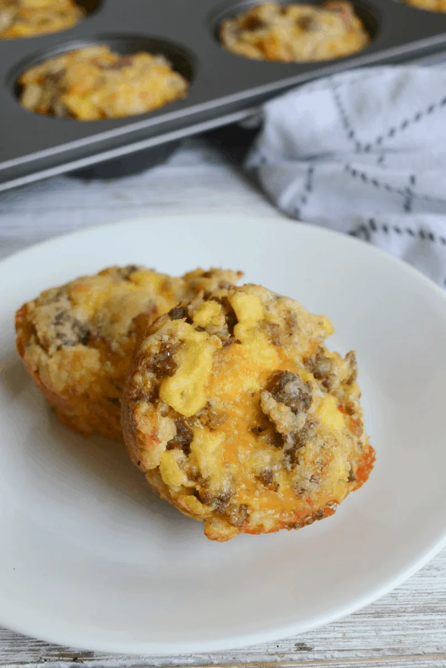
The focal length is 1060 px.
From the camera, how far is the muffin in muffin tin located at (101,84) in millimeters? Format: JSON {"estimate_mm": 433}
From the camera, how far is the sausage muffin located at (245,413) in millimeters? Format: JSON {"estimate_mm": 270}
Which is nearer to us in this shot, the surface at (413,135) or the surface at (322,244)? Format: JSON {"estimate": "surface at (322,244)"}
How far back from the lens is the surface at (309,21) in millimeters? Format: JSON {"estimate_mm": 482}
What's the spatial distance between the sausage muffin located at (245,413) and the muffin in muffin tin located at (101,84) in millimeters? Format: JSON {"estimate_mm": 211}
From this vantage point, how far off is the surface at (40,269) in millimeters? Format: JSON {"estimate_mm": 342}
Checking: how far is the surface at (322,244) from the surface at (40,269) in millimeters? Format: JSON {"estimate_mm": 93}
